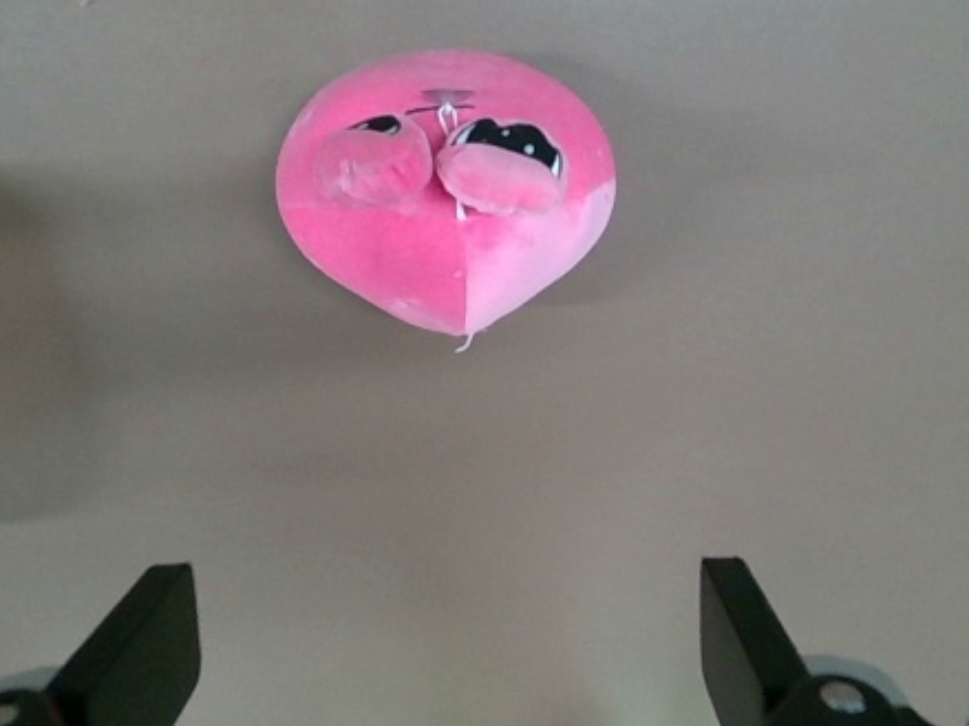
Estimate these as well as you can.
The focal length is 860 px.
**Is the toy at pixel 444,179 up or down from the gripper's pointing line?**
It's up.

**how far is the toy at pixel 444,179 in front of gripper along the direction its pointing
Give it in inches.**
About 8.5 inches, forward only.

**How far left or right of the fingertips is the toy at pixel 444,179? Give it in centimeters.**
1.4 centimeters left, roughly.

